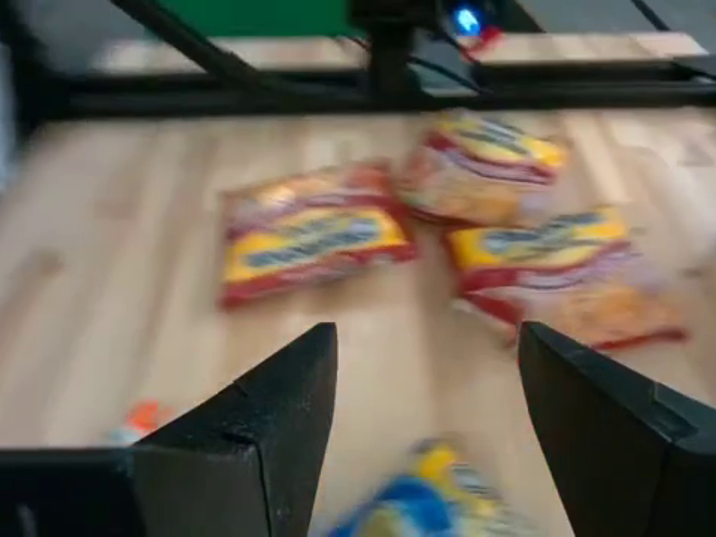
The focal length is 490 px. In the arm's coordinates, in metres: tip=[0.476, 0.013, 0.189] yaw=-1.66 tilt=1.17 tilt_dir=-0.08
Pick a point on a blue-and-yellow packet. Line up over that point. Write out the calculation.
Blue-and-yellow packet: pixel (419, 497)
Going straight down, the gripper lands: below the picture
Error right in the picture ≈ -0.003 m
Error up in the picture ≈ 0.023 m
Picture right, in the arm's axes = (cos(yaw), sin(yaw)) = (cos(-1.66), sin(-1.66)) = (-0.089, -0.996)
Picture up, in the arm's axes = (-sin(yaw), cos(yaw)) = (0.996, -0.089)
Move = error right · picture right + error up · picture up = -0.003 · (-0.089, -0.996) + 0.023 · (0.996, -0.089) = (0.023, 0.001) m
New position = tip + move = (0.476, 0.013) + (0.023, 0.001) = (0.499, 0.014) m
Distance to move = √(0.023² + 0.001²) = 0.023 m
Lined up before the move (within 0.02 m)? 0.023 ≥ 0.02, so no
